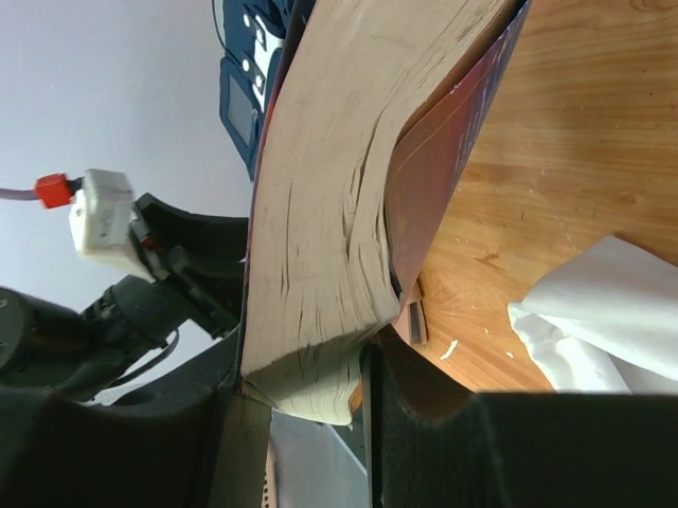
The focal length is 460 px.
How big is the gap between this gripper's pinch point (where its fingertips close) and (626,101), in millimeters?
203

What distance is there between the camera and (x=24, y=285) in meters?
0.773

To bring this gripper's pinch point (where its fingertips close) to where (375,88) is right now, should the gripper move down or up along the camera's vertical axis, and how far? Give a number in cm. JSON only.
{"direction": "up", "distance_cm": 5.4}

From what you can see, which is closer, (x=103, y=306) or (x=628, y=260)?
(x=628, y=260)

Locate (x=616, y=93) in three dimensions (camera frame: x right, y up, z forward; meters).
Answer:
(0.146, 0.085, 0.238)

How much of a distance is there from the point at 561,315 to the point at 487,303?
0.106m

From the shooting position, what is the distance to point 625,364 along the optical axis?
0.237m

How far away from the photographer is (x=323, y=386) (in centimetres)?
12.4

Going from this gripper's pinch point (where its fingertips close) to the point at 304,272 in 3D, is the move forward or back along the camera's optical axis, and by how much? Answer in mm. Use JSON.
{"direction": "back", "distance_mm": 45}

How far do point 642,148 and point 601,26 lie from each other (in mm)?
70

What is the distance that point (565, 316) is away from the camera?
241mm

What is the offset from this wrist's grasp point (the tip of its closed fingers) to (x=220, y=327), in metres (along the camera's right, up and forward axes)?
(-0.085, -0.038, 0.203)

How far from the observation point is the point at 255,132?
0.632 meters

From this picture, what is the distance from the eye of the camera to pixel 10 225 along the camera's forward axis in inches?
29.29

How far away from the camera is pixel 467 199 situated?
0.351 meters

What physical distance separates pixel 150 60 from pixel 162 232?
1.821 feet

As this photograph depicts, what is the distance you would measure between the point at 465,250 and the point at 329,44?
290 mm

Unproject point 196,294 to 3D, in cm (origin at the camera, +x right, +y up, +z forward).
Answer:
(-10.3, -2.9, 32.9)

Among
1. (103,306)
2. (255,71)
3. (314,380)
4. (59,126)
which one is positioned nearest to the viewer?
(314,380)

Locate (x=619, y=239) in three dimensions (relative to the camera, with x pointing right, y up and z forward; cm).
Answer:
(15.1, 0.8, 24.4)

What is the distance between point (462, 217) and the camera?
14.14 inches

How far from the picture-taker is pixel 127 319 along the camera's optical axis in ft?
1.073

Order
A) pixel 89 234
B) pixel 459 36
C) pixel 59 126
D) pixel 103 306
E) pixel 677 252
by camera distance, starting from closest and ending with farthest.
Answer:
pixel 459 36 < pixel 677 252 < pixel 89 234 < pixel 103 306 < pixel 59 126

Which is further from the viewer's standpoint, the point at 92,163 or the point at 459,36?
the point at 92,163

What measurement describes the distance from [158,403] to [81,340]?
0.293m

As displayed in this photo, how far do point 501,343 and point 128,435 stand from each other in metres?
0.330

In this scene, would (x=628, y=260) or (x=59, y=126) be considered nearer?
(x=628, y=260)
